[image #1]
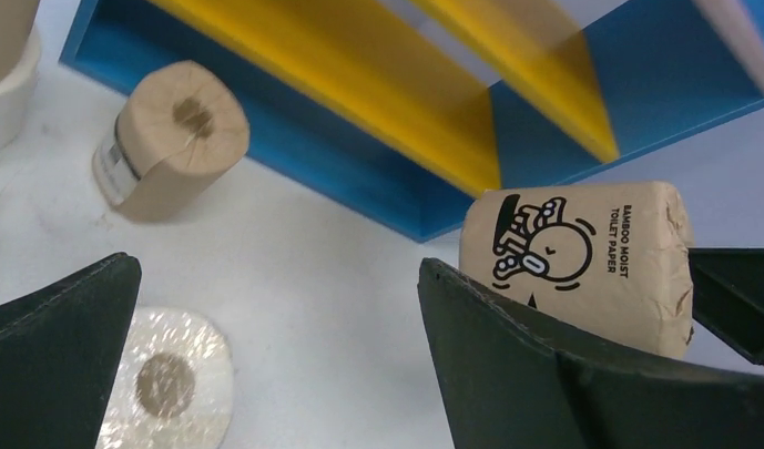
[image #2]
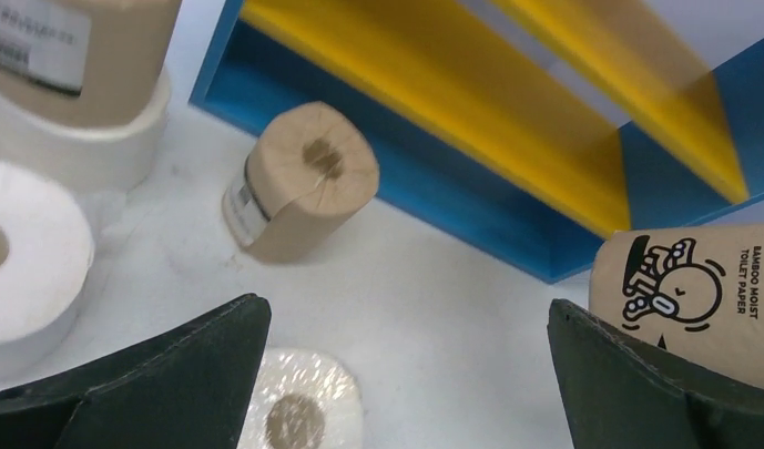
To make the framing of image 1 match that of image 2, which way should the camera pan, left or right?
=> left
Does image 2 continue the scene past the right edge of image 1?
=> no
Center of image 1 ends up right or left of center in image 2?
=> right
